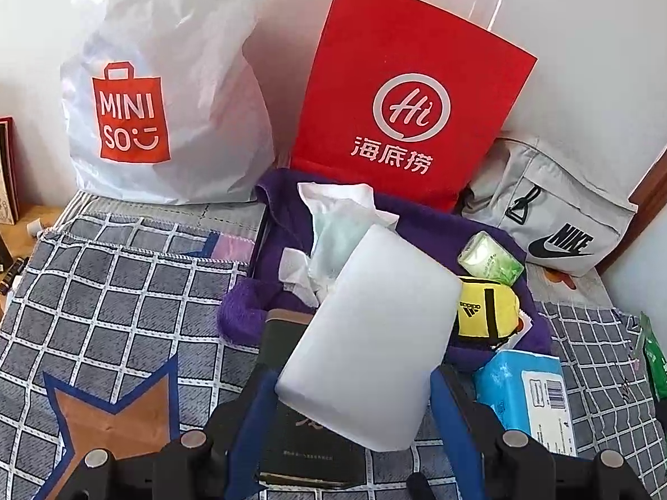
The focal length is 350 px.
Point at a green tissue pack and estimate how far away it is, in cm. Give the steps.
Location: (488, 260)
Edges: (465, 244), (512, 285)
Size in pixels = √((512 − 465)² + (285 − 244)²) = 62 px
Physical size ≈ 7.8 cm
Depth = focal length × physical size ÷ size in pixels = 350 × 7.8 ÷ 62 = 44.0 cm
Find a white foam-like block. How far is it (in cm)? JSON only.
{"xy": [370, 337], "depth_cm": 11.1}
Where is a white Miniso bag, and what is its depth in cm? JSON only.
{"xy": [162, 90], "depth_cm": 21.7}
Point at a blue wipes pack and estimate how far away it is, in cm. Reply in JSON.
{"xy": [527, 393], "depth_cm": 27.6}
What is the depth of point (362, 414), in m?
0.11
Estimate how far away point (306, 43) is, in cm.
35.5
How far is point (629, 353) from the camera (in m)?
0.46
